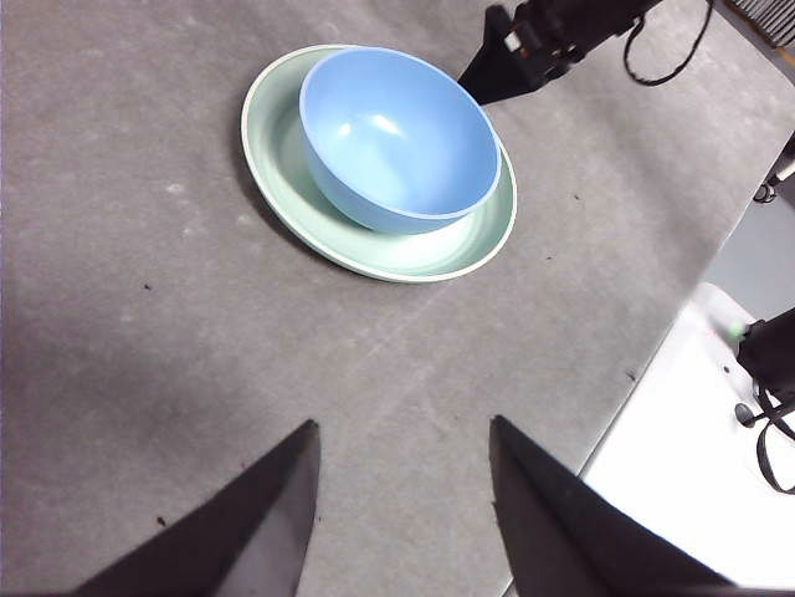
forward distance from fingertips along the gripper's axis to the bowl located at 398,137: 339 millimetres.
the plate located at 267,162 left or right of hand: Left.
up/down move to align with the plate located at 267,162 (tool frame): 27 millimetres up.
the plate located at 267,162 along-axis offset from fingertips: 264 millimetres.
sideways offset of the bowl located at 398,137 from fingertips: 8 millimetres left.
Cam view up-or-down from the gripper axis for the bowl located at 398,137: Up.
